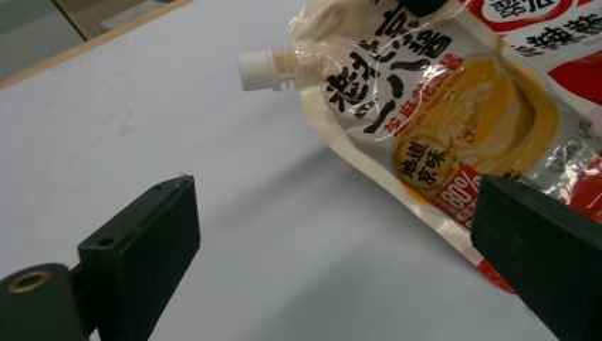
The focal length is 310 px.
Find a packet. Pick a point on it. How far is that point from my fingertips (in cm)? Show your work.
Where the fingertips would meet: pixel (327, 190), depth ≈ 11.4 cm
Packet: pixel (432, 105), depth ≈ 13.9 cm
Ahead = object depth − fingertip depth = 13.9 − 11.4 = 2.5 cm
Right of the fingertips ≈ 5.0 cm
Down from the fingertips ≈ -3.7 cm
Straight-line distance = √(ahead² + right² + down²) = √(2.5² + 5.0² + (-3.7)²) = 6.7 cm
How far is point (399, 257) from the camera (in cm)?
14.8
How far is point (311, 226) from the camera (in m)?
0.17
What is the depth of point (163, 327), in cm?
15.0
